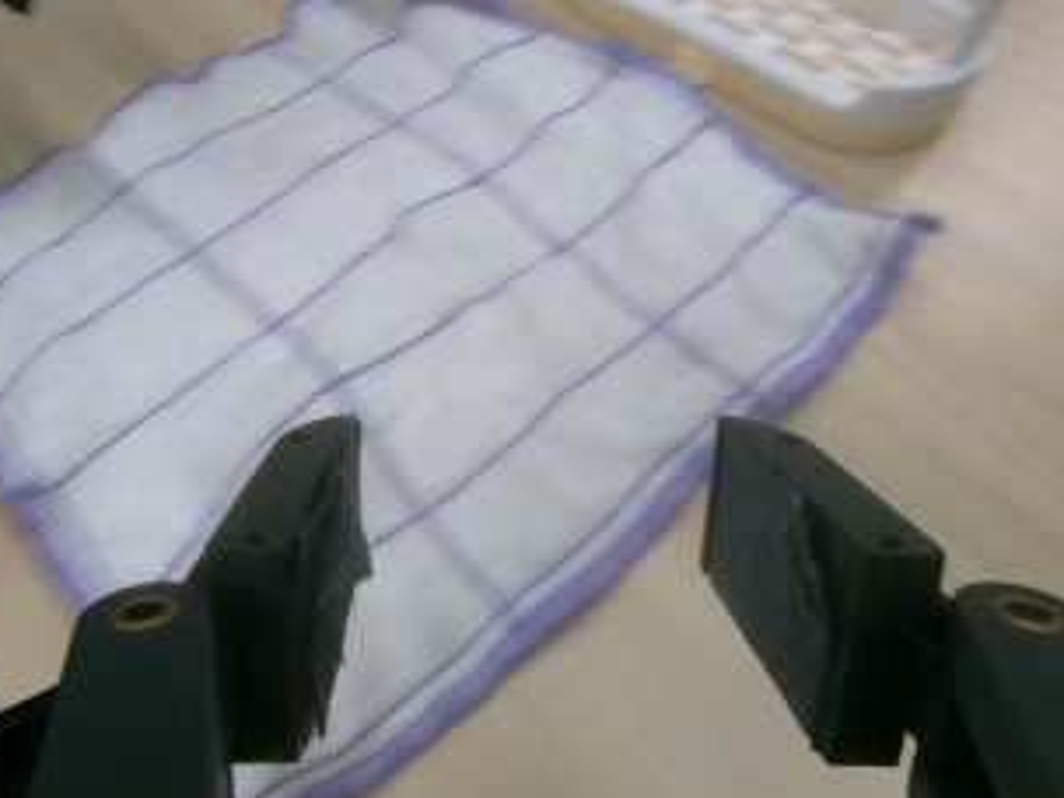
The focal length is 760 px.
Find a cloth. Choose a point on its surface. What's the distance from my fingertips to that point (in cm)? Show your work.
Where the fingertips would meet: at (524, 464), depth ≈ 11.2 cm
Cloth: at (425, 225), depth ≈ 25.6 cm
Forward = object depth - fingertip depth = 25.6 - 11.2 = 14.4 cm
Right of the fingertips ≈ -2.2 cm
Down from the fingertips ≈ -7.2 cm
Distance = √(forward² + right² + down²) = √(14.4² + (-2.2)² + (-7.2)²) = 16.2 cm
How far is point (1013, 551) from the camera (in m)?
0.187
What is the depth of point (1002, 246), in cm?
23.9
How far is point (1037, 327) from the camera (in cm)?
22.2
